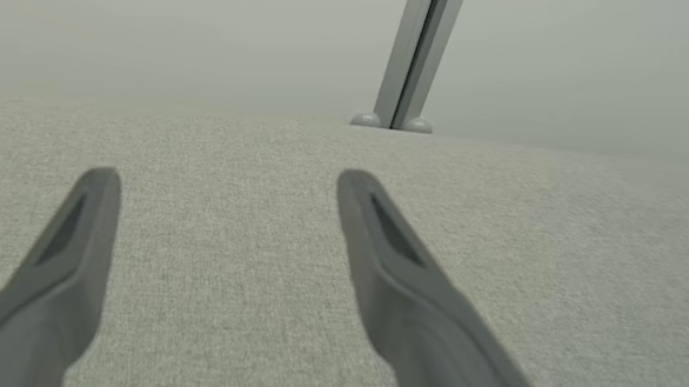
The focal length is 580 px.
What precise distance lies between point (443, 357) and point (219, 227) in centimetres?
23.5

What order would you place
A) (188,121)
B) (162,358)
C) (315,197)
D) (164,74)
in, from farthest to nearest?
1. (164,74)
2. (188,121)
3. (315,197)
4. (162,358)

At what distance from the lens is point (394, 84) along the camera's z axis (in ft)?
2.462

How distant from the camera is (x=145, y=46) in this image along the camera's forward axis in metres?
0.659

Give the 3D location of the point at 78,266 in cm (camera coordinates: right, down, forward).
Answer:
(-3.7, 1.1, 7.8)

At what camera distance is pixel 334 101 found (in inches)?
29.36

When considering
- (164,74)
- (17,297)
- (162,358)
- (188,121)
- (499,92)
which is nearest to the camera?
(17,297)

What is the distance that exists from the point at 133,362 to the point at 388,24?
572 millimetres

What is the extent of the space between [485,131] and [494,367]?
30.16 inches

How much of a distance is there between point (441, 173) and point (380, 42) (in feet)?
1.152

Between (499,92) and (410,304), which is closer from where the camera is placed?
(410,304)

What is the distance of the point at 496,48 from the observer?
748 millimetres

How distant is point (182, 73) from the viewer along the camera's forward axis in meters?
0.686

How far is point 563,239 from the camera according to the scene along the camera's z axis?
366 mm

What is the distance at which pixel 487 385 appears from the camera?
7.0 centimetres

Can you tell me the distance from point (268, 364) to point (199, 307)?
0.129 feet

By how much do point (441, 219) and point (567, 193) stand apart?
4.75 inches

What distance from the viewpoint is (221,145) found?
0.376 m

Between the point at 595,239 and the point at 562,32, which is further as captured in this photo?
the point at 562,32

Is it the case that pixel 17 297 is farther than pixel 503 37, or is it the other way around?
pixel 503 37

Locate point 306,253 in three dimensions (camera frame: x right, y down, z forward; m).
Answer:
(-0.019, 0.030, 0.296)

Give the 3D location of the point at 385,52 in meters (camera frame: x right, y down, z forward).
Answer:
(0.050, -0.177, 0.721)

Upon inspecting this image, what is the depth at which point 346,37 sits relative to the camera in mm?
700
